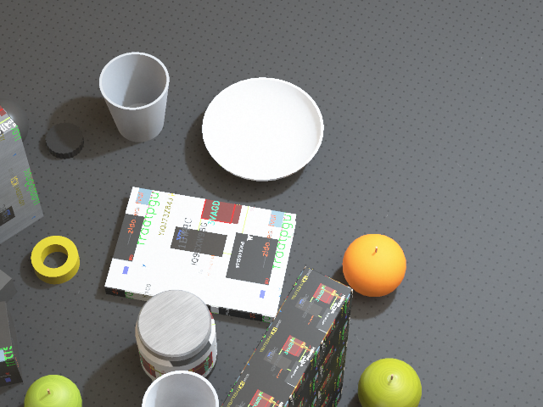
**Question:** Distance of the cup located at (136,90) from the lens? Tell me briefly.
**Answer:** Somewhere near 1.77 m.

**Question:** From this vantage point, how far off is the cap located at (64,140)? Answer in a sentence.
**Answer:** I'd estimate 1.75 m.

**Question:** In this image, is the book located at (203,253) over 3.9 m away from the camera? True or false?
**Answer:** false

**Question:** How far from the camera would you say point (180,256) is? Tell me briefly.
**Answer:** Roughly 1.66 m.

**Question:** What's the camera's distance to point (411,381)? Answer in a sentence.
**Answer:** The camera is 1.54 m from point (411,381).

**Question:** Tell me how far into the scene point (23,356) sits, measured from the camera. Answer in a sentence.
**Answer:** The depth is 1.62 m.

